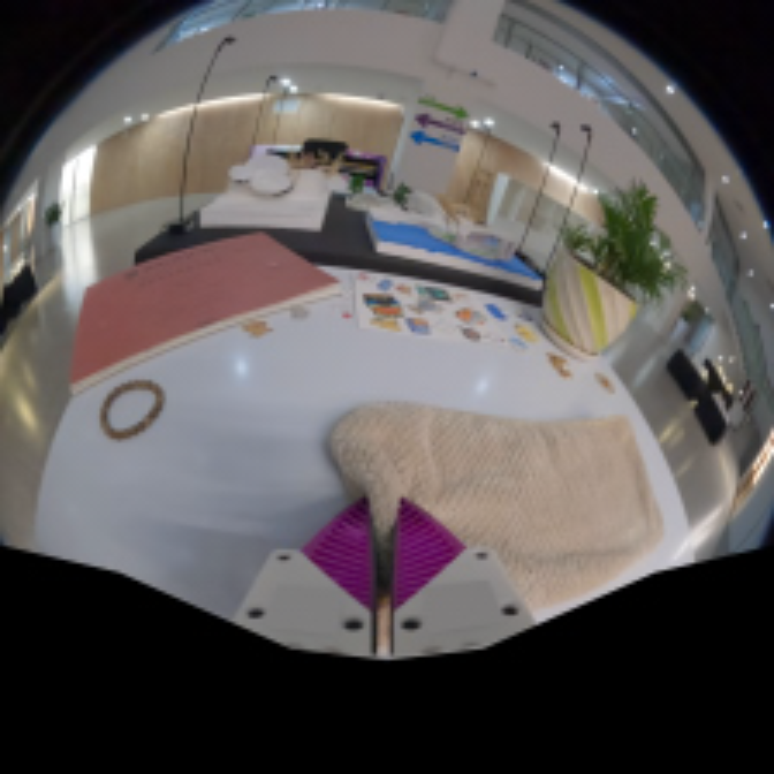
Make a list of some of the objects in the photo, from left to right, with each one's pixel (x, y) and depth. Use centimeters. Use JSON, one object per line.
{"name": "red book", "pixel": [146, 309], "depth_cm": 27.3}
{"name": "small brown sticker", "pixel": [253, 329], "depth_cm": 30.6}
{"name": "green potted plant", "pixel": [357, 181], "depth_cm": 95.7}
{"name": "sticker sheet", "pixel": [388, 305], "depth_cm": 40.8}
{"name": "green potted plant", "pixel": [402, 191], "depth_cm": 127.2}
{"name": "blue board", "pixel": [416, 236], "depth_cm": 68.5}
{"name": "striped plant pot", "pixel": [585, 312], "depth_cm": 38.7}

